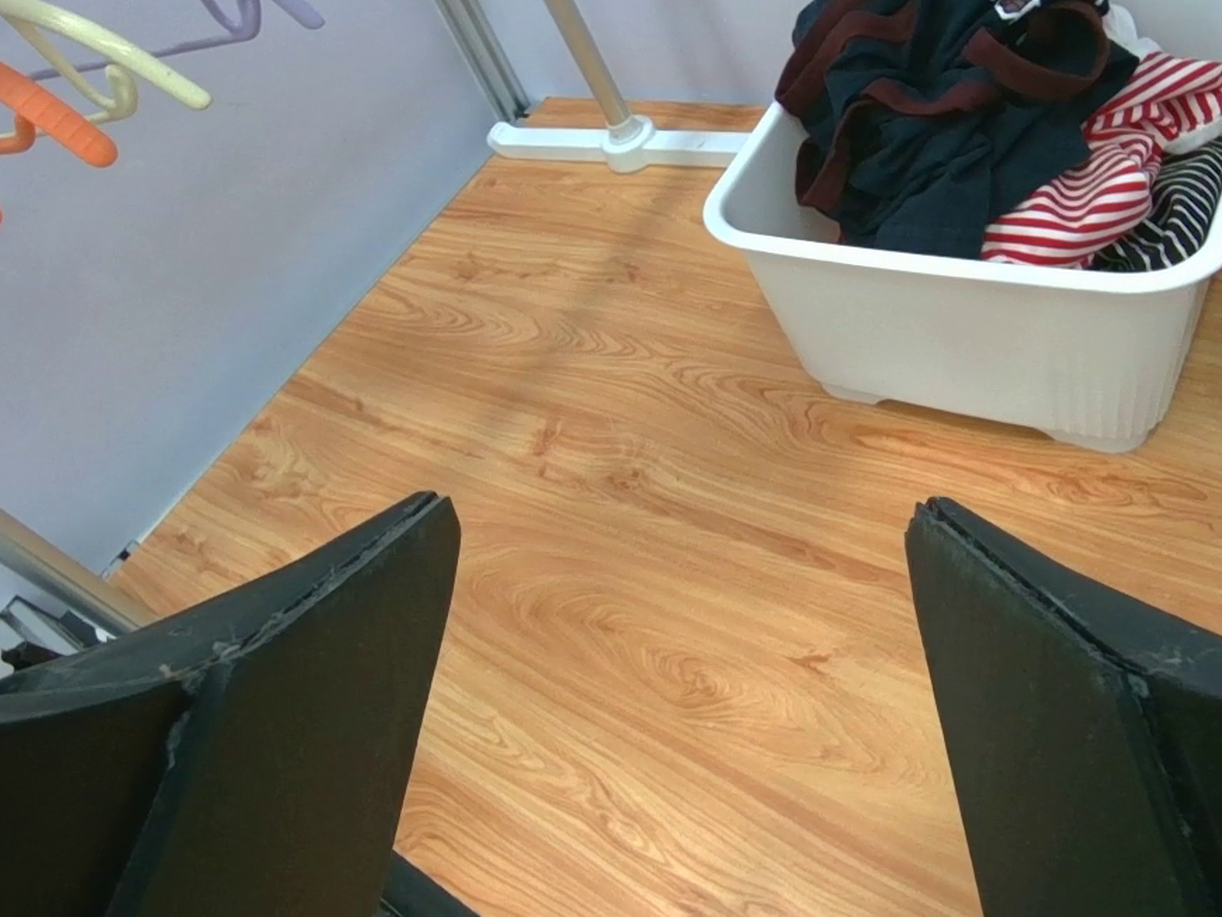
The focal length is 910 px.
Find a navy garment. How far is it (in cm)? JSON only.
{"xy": [954, 69], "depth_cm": 50.1}
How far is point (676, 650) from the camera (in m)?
0.553
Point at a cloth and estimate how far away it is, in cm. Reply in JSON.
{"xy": [1167, 238], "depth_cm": 49.3}
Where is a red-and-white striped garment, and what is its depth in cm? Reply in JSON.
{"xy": [1079, 212], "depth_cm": 47.5}
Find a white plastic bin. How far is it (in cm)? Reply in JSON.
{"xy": [1004, 343], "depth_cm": 47.9}
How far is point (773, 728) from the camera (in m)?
0.503
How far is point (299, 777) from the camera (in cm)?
9.3
